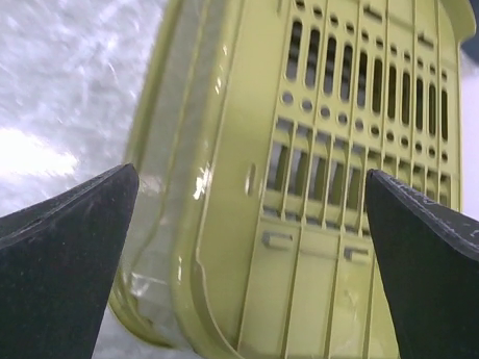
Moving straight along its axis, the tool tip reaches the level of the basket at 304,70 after 134mm.
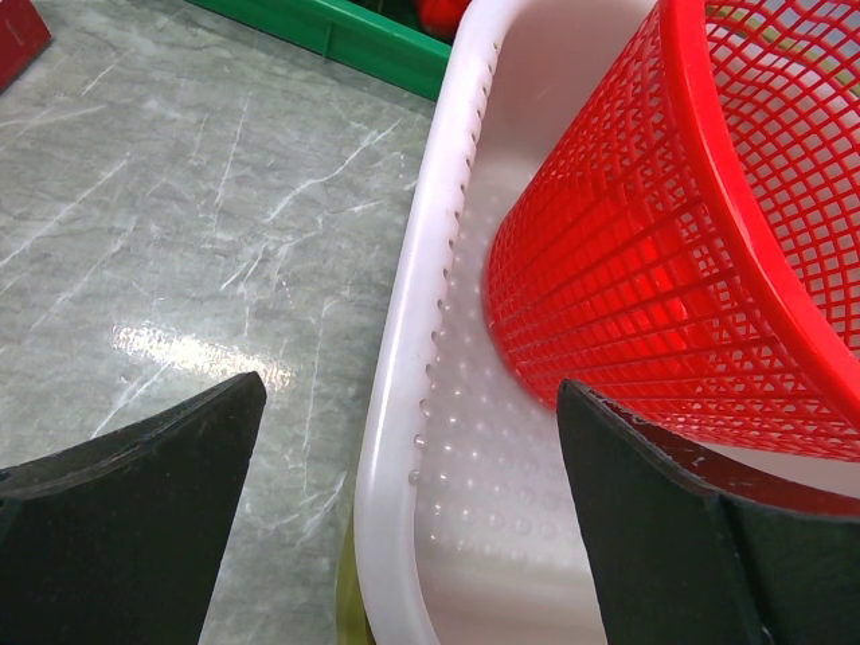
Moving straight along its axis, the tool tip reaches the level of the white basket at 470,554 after 14mm.
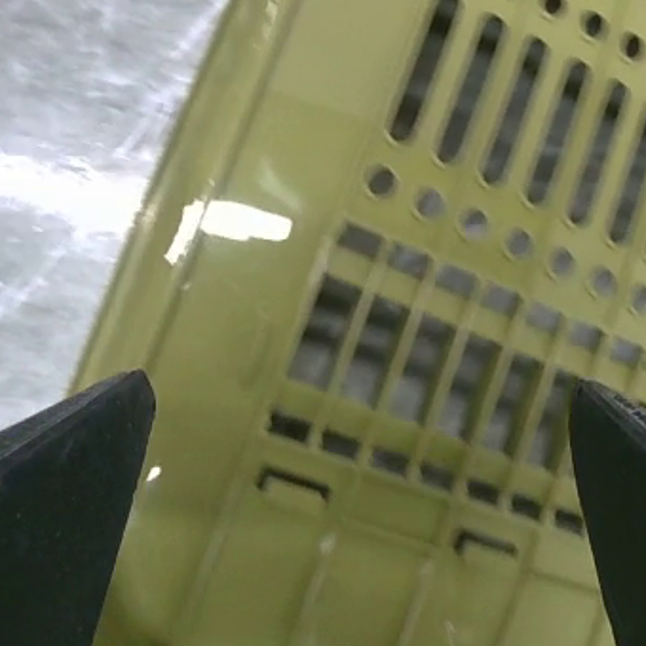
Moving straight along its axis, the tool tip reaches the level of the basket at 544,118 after 116mm.
